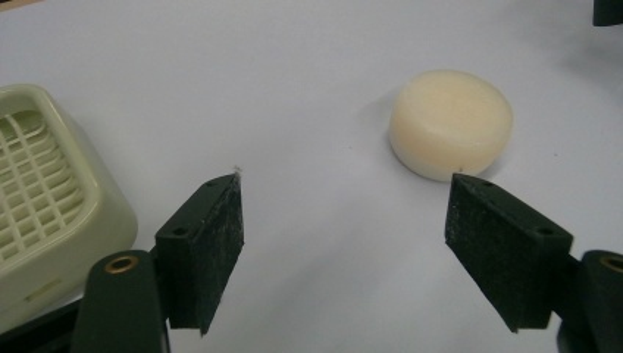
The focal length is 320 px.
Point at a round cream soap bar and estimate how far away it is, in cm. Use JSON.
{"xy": [448, 124], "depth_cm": 16.9}
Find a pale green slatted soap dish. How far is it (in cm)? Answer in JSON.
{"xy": [44, 205], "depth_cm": 16.1}
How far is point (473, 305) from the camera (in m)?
0.150
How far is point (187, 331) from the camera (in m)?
0.139
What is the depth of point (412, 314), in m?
0.147
